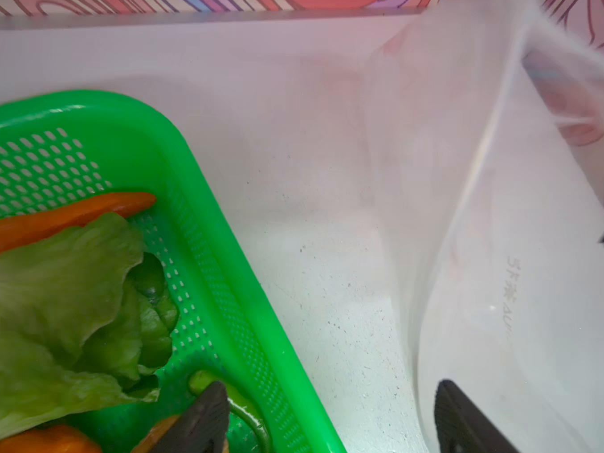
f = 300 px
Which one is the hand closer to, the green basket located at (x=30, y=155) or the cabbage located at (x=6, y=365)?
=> The cabbage.
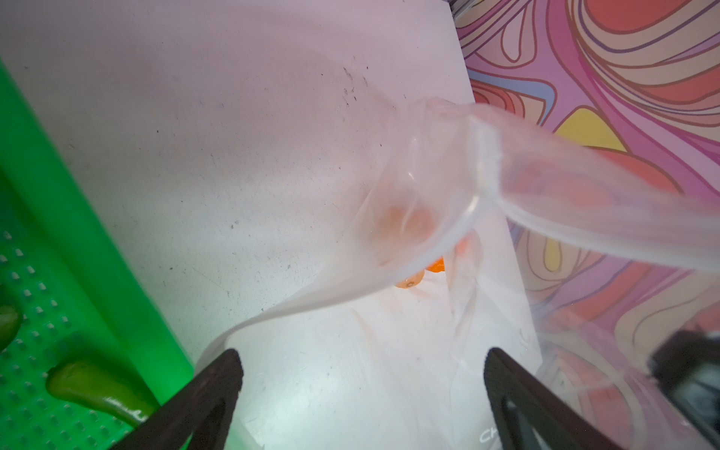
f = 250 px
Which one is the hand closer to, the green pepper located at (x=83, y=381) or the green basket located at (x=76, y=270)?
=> The green basket.
